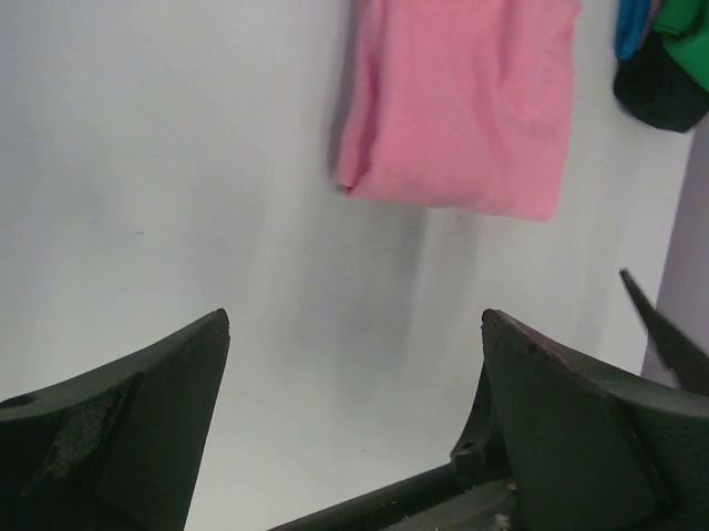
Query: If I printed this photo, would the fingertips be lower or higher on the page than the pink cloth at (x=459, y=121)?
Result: Lower
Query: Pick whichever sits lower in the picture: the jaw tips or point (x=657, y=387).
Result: Point (x=657, y=387)
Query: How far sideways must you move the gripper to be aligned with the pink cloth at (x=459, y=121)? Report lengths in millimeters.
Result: Right by 74 mm
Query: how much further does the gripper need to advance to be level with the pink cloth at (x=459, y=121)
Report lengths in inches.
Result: Approximately 7.6 in
